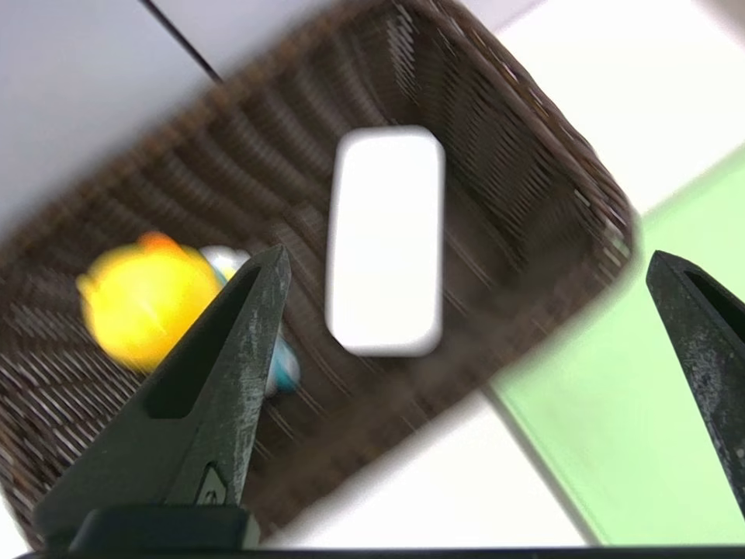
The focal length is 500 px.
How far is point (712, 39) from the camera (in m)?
0.33
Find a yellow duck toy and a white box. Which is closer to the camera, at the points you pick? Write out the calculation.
Yellow duck toy: at (143, 299), depth ~ 20.3 cm
White box: at (385, 241), depth ~ 28.0 cm
Comparison: 20.3 < 28.0
Closer: yellow duck toy
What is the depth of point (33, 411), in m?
0.25
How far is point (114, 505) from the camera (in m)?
0.06
